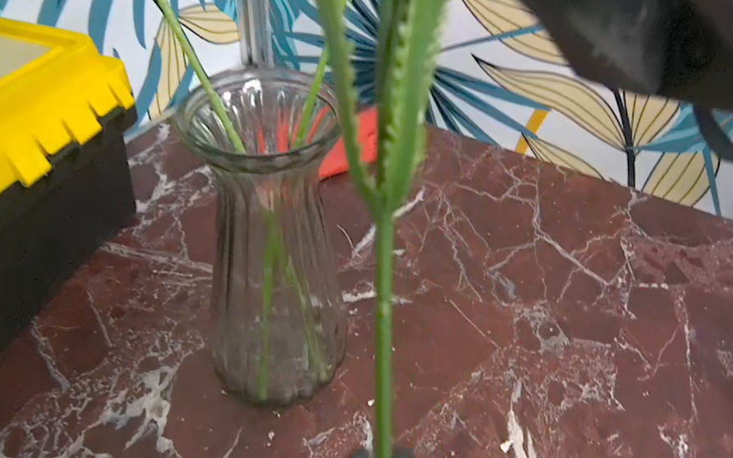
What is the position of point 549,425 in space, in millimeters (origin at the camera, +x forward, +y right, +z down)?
(436, 137, 133)

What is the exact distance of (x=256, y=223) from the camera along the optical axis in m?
0.337

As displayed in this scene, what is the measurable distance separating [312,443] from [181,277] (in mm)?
197

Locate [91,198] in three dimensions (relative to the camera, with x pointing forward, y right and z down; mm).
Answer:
(500, -242, -28)

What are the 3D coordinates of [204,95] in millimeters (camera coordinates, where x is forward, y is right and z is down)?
(338, -98, -78)

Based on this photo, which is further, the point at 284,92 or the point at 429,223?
the point at 429,223

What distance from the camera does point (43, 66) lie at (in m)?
0.427

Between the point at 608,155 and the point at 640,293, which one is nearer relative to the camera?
the point at 640,293

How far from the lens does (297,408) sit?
441mm

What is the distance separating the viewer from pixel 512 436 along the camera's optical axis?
0.430m

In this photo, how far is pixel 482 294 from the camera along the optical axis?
1.718ft

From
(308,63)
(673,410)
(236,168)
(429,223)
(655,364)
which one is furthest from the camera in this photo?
(308,63)

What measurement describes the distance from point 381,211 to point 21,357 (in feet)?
1.539

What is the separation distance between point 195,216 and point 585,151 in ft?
1.598

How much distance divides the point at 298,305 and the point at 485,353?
0.181m

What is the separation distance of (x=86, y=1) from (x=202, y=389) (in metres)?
0.433

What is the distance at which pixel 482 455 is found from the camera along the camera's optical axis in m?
0.418

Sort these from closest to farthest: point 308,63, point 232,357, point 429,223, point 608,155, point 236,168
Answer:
point 236,168, point 232,357, point 429,223, point 608,155, point 308,63

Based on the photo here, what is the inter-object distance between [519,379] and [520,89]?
38.4 centimetres

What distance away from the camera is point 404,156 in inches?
3.46

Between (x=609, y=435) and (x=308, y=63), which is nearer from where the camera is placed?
(x=609, y=435)

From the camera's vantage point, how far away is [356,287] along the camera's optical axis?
0.527 m

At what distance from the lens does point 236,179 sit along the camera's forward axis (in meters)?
0.318
